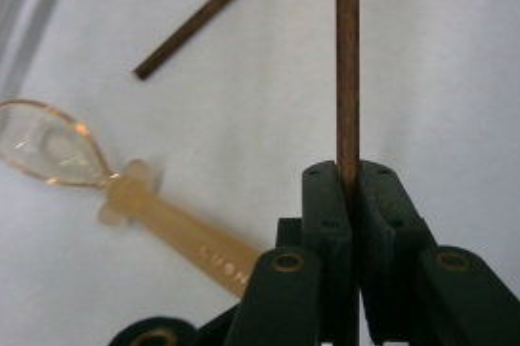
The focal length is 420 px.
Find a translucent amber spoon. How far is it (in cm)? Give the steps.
Location: (37, 138)
Edge pixels: (104, 222), (141, 160)
Apparent size = √((141 - 104)² + (222 - 160)²) = 72 px
Real size ≈ 2.7 cm
Distance = focal length × real size / apparent size = 420 × 2.7 / 72 = 15.8 cm
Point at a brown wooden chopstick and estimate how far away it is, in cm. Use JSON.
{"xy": [167, 46], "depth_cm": 16.9}
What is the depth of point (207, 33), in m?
0.170
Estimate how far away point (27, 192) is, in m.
0.164
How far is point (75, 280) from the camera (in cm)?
15.9
